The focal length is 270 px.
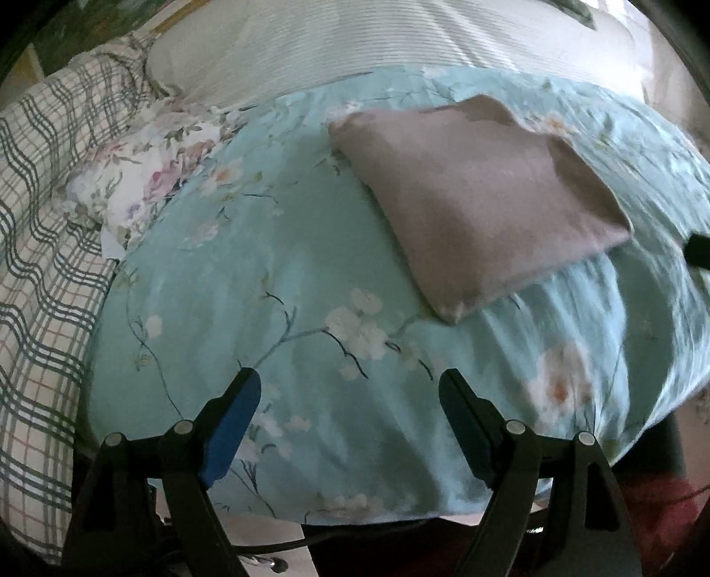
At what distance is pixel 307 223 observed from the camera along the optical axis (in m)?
0.26

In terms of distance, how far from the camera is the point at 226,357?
19.5cm

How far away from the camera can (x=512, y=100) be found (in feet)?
1.10

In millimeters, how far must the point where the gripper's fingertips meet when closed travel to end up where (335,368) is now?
42

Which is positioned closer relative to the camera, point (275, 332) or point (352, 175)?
point (275, 332)

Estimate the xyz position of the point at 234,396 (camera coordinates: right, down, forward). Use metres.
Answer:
(-0.043, 0.037, 0.090)

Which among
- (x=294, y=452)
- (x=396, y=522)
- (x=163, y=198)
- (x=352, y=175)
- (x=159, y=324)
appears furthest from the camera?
(x=163, y=198)

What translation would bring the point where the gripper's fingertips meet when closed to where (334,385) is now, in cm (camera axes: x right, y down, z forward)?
(-1.0, 2.1, 3.3)

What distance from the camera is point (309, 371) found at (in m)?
0.17

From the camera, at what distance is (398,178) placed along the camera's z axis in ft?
0.65

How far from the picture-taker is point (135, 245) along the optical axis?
35.6 centimetres

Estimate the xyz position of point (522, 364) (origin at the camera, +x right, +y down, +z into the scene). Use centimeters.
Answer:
(10.6, 4.2, 14.0)

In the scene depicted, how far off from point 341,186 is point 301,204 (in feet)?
0.16

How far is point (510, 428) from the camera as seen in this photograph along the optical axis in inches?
2.70

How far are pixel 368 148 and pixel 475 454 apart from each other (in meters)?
0.26

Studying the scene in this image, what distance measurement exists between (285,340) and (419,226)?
12.4cm

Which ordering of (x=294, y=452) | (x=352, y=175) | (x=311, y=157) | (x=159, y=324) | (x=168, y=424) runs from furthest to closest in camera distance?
1. (x=311, y=157)
2. (x=352, y=175)
3. (x=159, y=324)
4. (x=168, y=424)
5. (x=294, y=452)

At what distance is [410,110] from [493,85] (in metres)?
0.26

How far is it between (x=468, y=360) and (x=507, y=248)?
0.08 metres

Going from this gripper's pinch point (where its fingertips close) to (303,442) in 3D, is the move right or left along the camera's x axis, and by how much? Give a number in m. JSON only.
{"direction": "left", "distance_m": 0.029}

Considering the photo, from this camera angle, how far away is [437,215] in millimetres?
177

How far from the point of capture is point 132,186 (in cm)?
34.2

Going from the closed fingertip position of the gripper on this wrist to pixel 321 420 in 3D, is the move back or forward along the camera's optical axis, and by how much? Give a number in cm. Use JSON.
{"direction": "forward", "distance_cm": 2.3}

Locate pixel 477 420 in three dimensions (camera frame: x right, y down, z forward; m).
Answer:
(0.043, 0.041, 0.078)

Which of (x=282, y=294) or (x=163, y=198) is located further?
(x=163, y=198)

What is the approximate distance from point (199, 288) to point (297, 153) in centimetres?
24.2

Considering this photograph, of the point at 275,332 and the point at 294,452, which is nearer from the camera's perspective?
the point at 294,452
